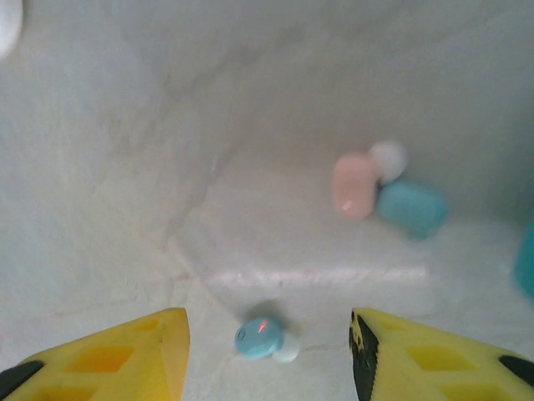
Does the gripper move away from the pink earbud located at (x=355, y=186) when it travels right? True or false?

false

Which direction, right or left, would a robot push the teal earbud located at (x=260, y=338) to get it to the pink earbud located at (x=355, y=186)?

right

Using the teal earbud located at (x=260, y=338) as the origin, is the pink earbud located at (x=355, y=186) up or down along the image's vertical axis?

up

